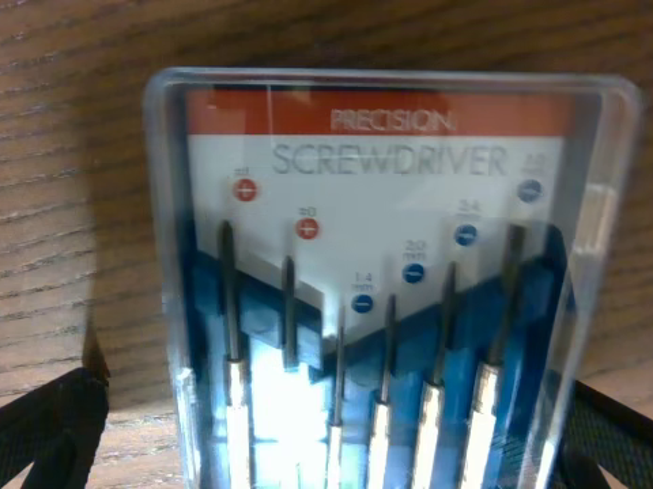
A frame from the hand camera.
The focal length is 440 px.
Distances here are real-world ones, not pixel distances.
The spot at 608,141 lies at a distance from the spot at 634,379 of about 5.5 centimetres.
Along the camera's viewing axis, the spot at 112,257 is 8.6 centimetres out.
Along the camera's viewing axis, the spot at 633,355 is 9.7 centimetres out.
The distance between the lens and the spot at 634,379 is 9.9 centimetres.
From the viewpoint of this photo, the spot at 134,124 is 7.8 centimetres away.
The spot at 112,257 and the spot at 384,163 are 5.6 centimetres apart.
The camera sees the spot at 131,242 at a depth of 8.5 centimetres.
Measured in 3D, the distance from the spot at 131,242 to the spot at 134,124 is 2.3 centimetres.
